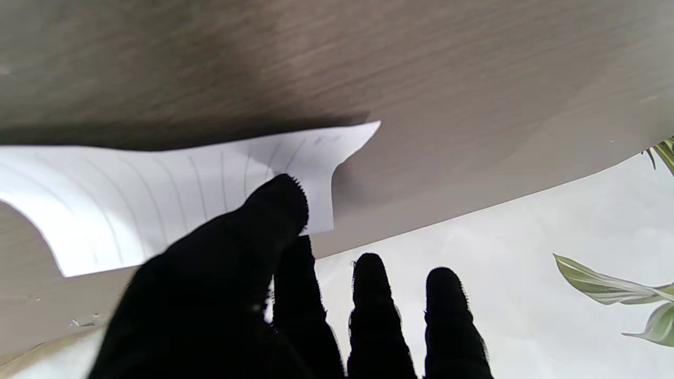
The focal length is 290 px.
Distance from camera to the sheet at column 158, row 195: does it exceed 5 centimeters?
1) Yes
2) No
1

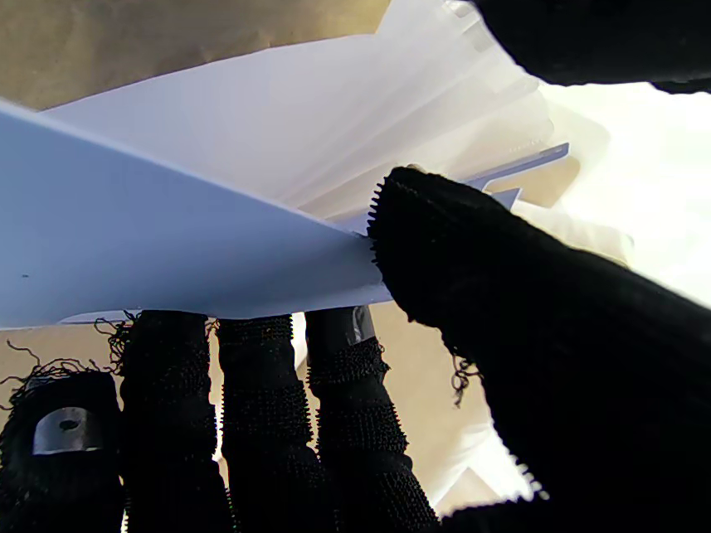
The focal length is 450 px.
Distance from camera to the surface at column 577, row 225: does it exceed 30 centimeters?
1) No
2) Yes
2

